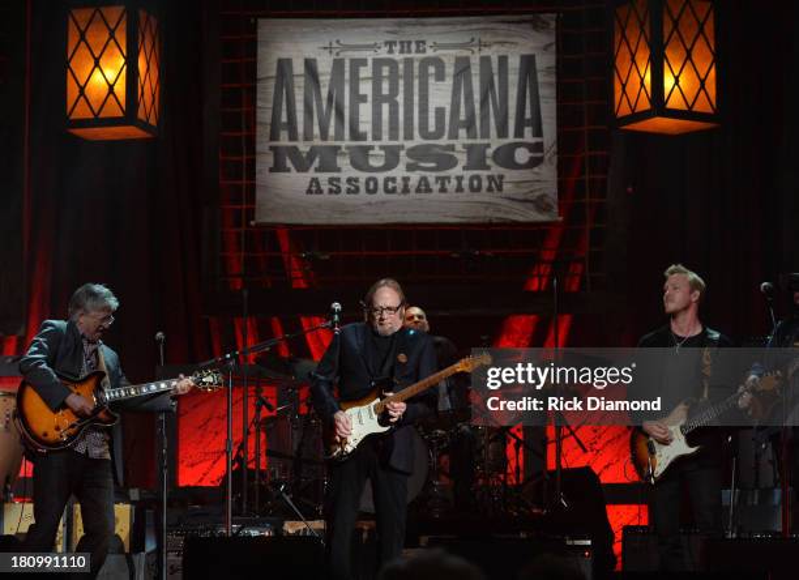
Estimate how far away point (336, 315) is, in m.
16.336
